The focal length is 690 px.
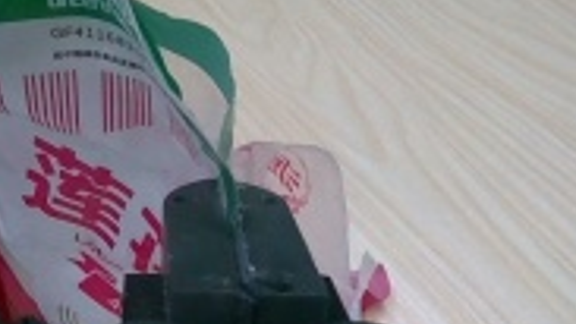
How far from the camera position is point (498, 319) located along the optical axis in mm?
270

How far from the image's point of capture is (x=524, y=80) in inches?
14.61

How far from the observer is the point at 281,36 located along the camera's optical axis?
15.03 inches

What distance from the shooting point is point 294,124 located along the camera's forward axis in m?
0.335

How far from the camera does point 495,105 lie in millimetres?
356

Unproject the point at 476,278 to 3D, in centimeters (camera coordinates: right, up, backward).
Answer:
(7.1, -4.6, -28.2)

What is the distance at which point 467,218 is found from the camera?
0.303 m

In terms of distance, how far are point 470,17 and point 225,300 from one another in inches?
14.08

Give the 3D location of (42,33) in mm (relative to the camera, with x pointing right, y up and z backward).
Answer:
(-35, 19, -95)

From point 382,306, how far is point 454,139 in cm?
10.2

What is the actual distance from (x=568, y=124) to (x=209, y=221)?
292 mm

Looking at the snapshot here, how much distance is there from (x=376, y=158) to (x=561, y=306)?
0.314ft

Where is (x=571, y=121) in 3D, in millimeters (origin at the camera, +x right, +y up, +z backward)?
(130, 18, -352)

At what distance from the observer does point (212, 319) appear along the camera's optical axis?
3.13 inches

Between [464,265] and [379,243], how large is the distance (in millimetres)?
33

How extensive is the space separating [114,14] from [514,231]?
24.4 centimetres

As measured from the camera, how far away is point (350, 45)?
1.252 feet

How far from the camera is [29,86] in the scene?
108mm
